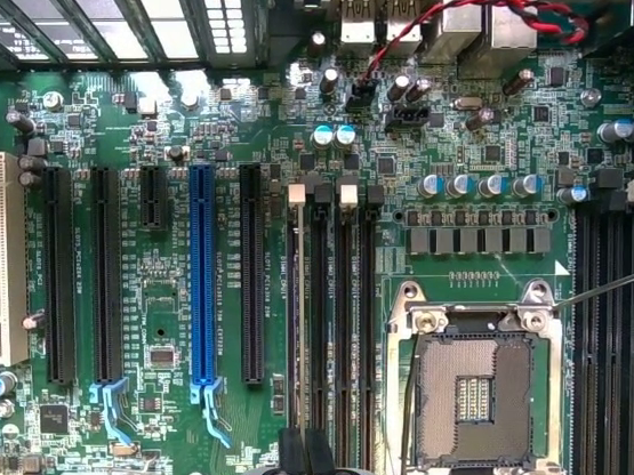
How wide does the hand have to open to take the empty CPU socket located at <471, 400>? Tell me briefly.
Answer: I'd say 4.8 cm.
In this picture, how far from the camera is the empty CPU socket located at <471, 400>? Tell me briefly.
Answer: I'd estimate 19.3 cm.
